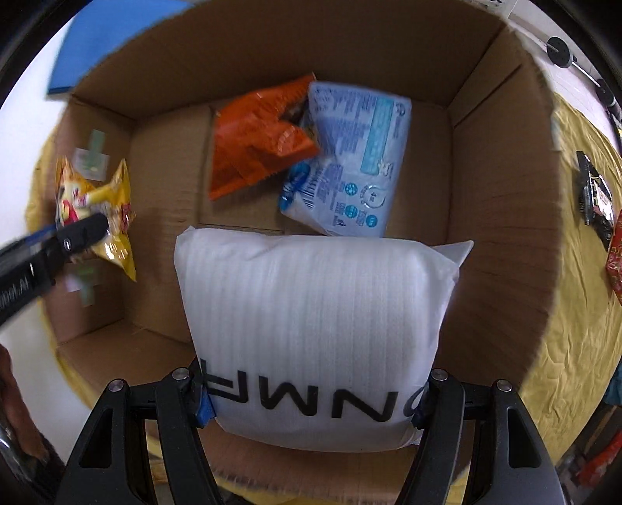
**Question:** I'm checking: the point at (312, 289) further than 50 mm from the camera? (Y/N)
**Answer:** Y

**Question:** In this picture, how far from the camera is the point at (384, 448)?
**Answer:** 68 mm

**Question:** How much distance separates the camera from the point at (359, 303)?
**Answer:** 63 mm

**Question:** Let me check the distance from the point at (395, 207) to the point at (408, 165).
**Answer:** 31 mm

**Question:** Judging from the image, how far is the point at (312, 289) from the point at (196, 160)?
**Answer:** 163 mm

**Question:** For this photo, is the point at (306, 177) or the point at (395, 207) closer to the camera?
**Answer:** the point at (306, 177)

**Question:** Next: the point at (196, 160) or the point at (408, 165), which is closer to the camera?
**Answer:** the point at (408, 165)

